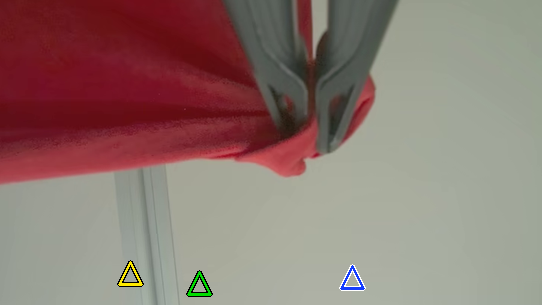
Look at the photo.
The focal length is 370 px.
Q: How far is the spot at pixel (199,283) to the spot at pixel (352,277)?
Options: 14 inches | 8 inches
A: 8 inches
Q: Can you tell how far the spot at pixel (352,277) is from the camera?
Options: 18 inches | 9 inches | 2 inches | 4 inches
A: 18 inches
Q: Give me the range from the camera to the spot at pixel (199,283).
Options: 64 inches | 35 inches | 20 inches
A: 20 inches
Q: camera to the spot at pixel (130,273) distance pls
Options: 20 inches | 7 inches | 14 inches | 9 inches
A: 20 inches
